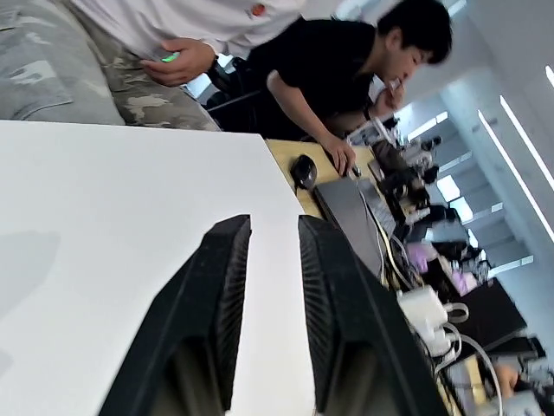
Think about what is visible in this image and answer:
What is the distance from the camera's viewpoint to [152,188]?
11.03 inches

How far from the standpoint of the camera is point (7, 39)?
1.240 feet

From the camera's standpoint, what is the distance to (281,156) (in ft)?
1.924

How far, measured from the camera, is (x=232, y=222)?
0.281ft

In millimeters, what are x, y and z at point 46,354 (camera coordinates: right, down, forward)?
(-138, 85, 158)

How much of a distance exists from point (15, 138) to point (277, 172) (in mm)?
380

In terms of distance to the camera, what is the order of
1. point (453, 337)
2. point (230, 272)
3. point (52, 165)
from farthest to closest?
point (453, 337)
point (52, 165)
point (230, 272)

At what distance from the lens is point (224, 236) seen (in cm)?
7.5

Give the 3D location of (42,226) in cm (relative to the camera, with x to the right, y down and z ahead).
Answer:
(-17.0, 0.9, 19.2)

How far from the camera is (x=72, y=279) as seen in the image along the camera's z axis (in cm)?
18.8

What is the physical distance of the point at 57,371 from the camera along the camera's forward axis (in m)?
0.158

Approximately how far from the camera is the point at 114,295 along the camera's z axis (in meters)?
0.202

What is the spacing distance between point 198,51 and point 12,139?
490mm

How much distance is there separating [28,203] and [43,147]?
0.058 metres

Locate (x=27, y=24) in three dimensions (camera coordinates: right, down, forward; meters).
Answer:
(-0.405, -0.310, 0.412)

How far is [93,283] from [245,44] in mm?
730

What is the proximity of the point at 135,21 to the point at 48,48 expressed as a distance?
0.204m

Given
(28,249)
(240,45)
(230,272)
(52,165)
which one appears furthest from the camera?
(240,45)

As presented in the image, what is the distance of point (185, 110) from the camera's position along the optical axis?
644 millimetres

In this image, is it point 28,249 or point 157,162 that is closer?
point 28,249

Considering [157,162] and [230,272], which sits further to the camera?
[157,162]

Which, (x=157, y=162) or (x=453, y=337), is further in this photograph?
(x=453, y=337)

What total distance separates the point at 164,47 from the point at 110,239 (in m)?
0.547
